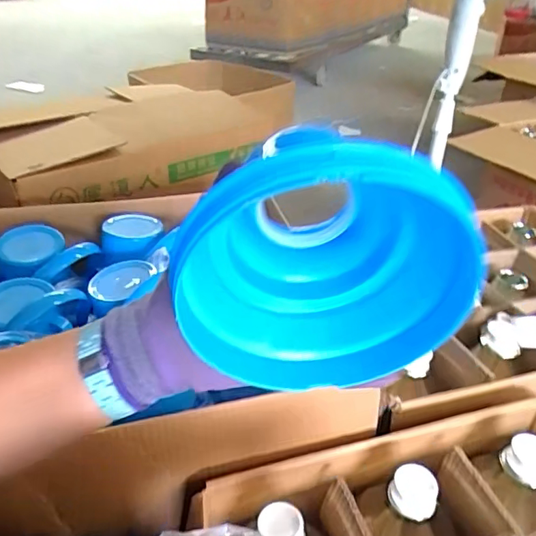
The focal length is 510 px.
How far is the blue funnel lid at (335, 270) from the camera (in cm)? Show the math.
Endpoints: (169, 258), (485, 256)
Real span ≈ 17.5 cm
Span in the image = sqrt((485 - 169)^2 + (258 - 256)^2) = 316 px
Distance = focal length * real span / span in the image = 510 * 17.5 / 316 = 28.2 cm
